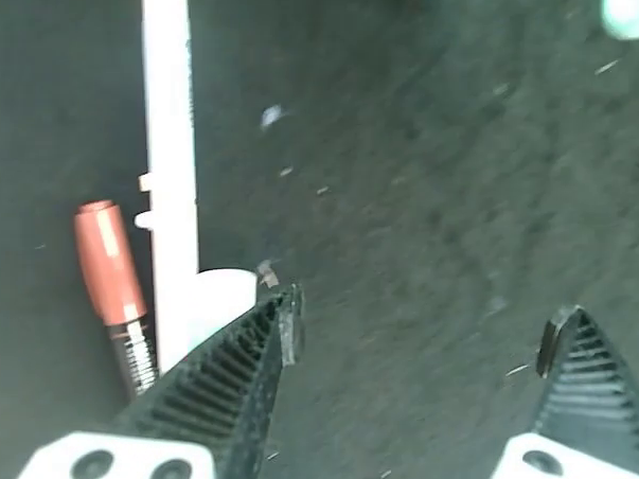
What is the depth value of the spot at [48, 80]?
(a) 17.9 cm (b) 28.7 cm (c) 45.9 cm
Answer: a
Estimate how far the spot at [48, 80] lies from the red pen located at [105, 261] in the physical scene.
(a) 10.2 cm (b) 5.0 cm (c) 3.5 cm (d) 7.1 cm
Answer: d
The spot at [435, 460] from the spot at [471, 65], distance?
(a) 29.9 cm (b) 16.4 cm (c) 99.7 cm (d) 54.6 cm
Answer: b
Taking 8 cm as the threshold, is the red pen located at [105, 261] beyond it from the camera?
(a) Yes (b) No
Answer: a
